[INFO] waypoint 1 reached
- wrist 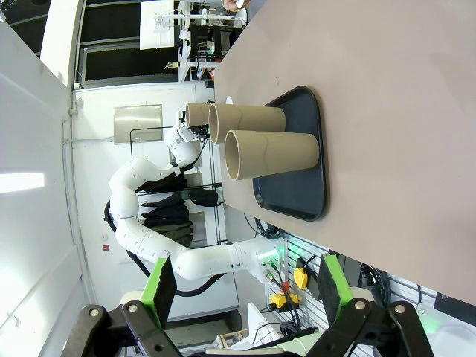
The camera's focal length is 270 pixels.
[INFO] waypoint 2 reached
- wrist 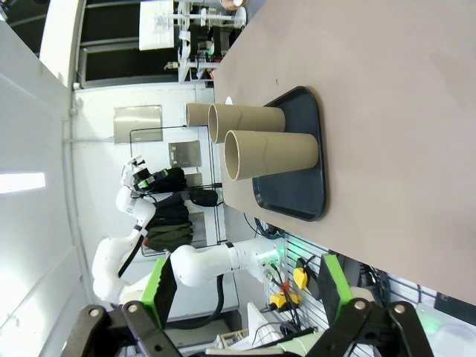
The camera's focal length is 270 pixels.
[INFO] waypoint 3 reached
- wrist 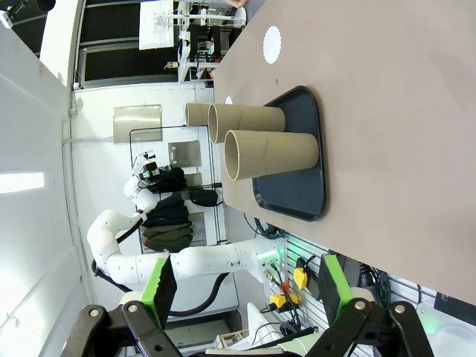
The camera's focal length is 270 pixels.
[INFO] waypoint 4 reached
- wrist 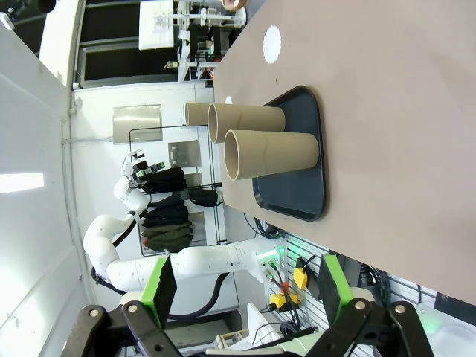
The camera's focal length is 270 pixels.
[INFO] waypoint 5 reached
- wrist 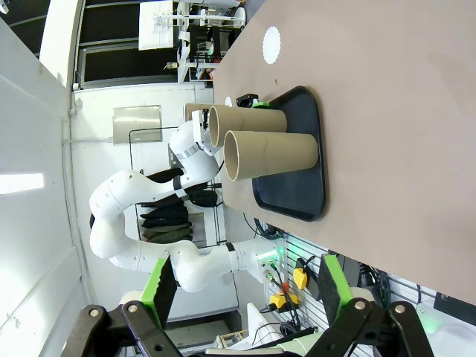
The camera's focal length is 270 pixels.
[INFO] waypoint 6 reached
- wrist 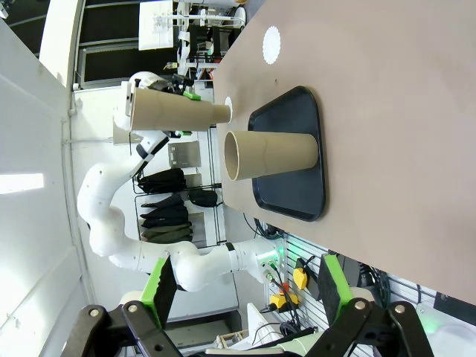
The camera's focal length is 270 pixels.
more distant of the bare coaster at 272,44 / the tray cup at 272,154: bare coaster
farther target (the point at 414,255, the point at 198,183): point at 198,183
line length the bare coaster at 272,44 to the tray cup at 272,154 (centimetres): 32.8
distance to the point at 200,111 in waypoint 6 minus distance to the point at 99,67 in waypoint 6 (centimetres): -311.7
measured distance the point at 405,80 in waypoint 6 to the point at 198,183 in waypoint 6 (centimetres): 409.6
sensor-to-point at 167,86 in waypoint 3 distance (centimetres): 402.2
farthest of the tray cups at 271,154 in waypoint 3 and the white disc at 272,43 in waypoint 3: white disc
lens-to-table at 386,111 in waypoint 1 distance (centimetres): 31.6
